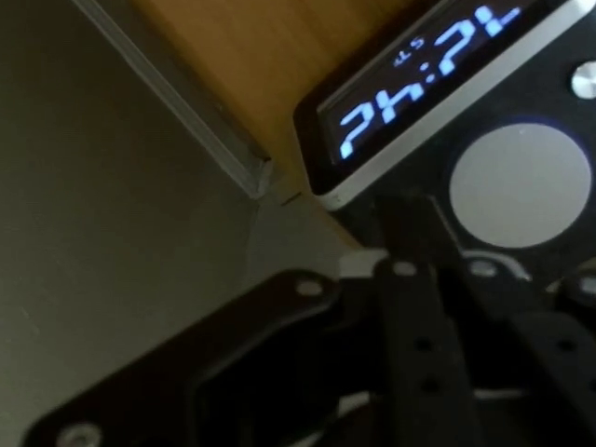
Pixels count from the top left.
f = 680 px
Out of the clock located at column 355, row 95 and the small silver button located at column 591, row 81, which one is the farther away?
The farther one is the clock.

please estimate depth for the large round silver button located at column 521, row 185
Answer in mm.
I'd say 195mm.

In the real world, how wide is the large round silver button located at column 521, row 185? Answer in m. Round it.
About 0.04m across.

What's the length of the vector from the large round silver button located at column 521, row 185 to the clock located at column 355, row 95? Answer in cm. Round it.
That's roughly 7cm.

